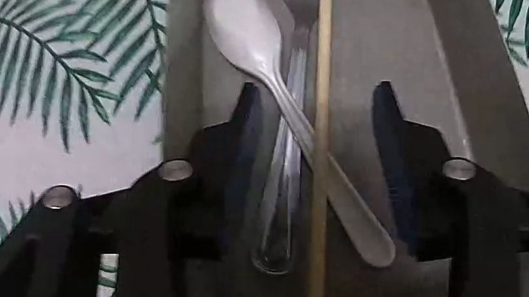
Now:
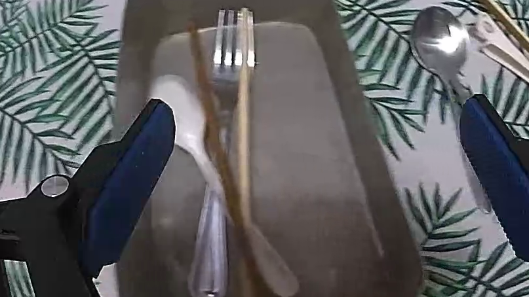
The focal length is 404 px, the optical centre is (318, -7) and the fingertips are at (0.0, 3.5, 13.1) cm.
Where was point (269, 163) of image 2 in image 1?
[353, 93]
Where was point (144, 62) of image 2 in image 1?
out of view
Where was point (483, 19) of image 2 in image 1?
out of view
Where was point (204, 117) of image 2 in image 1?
[278, 36]
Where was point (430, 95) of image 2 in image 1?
out of view
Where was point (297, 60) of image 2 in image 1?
out of view
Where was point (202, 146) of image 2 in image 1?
[277, 72]
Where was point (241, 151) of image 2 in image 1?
[321, 77]
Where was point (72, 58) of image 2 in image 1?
out of view
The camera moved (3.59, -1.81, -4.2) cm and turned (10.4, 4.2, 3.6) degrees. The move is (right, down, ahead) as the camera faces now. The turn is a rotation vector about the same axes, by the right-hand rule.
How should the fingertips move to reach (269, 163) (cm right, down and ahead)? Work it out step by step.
Match in image 1: (353, 93)
Lens distortion: too large to triangulate
Depth by eye ≈ 21.1 cm
Right of the camera ≈ -2.8 cm
Down from the camera ≈ 9.5 cm
Offset = (right, down, depth) - fingertips = (-2.8, 9.5, 21.1) - (0.0, 3.5, 13.1) = (-2.8, 6.0, 8.0) cm
Between the fingers? no
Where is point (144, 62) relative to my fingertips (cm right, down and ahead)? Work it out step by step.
Match in image 1: out of view, so can't triangulate
Depth by eye ≈ 23.6 cm
Right of the camera ≈ -11.0 cm
Down from the camera ≈ 4.3 cm
Offset = (right, down, depth) - fingertips = (-11.0, 4.3, 23.6) - (0.0, 3.5, 13.1) = (-11.0, 0.8, 10.5) cm
Between the fingers? no
